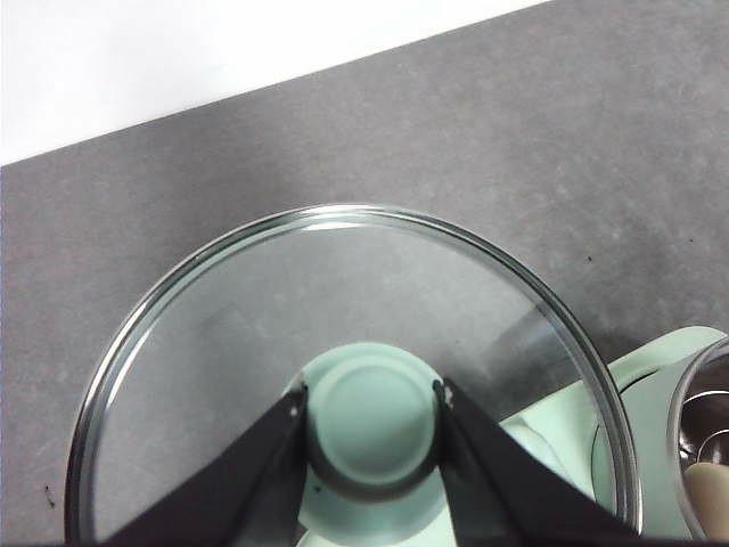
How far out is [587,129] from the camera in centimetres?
51.8

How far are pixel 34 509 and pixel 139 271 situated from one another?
0.589 feet

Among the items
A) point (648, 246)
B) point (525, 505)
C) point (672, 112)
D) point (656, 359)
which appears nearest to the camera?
point (525, 505)

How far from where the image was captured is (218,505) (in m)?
0.074

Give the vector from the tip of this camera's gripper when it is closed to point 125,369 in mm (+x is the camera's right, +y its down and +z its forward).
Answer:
(-73, -2, 28)

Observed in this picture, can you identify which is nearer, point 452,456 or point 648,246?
point 452,456

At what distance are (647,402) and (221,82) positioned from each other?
0.428 m

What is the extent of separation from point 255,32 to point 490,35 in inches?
10.29

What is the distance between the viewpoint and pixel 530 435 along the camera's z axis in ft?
1.024

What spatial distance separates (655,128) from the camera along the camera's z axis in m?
0.527

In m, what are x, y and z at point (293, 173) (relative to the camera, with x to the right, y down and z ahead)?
(-0.073, -0.091, 0.471)

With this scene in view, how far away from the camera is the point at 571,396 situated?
355 millimetres

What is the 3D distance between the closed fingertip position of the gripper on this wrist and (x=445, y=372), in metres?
0.300

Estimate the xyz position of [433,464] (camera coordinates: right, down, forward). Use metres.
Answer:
(0.012, 0.038, 0.104)

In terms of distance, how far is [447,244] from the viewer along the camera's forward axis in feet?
0.573

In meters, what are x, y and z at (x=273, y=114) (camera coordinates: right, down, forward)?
(-0.095, -0.153, 0.496)

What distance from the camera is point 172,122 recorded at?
481 millimetres

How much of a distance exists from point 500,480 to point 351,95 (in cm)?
48.5

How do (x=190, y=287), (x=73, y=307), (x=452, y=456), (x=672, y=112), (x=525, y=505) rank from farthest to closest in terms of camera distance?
1. (x=672, y=112)
2. (x=73, y=307)
3. (x=190, y=287)
4. (x=452, y=456)
5. (x=525, y=505)

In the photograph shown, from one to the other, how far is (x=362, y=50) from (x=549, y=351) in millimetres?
349

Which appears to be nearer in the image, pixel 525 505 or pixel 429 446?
pixel 525 505

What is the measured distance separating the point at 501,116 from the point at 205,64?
282mm

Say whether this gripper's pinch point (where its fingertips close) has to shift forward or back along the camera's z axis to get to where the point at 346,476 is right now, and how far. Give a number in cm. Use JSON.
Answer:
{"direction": "back", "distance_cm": 2.4}

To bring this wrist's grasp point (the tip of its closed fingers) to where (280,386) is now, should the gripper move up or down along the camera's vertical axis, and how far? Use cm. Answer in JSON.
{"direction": "down", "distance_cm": 5.7}

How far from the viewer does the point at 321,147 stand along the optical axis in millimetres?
486

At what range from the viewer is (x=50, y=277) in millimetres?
410
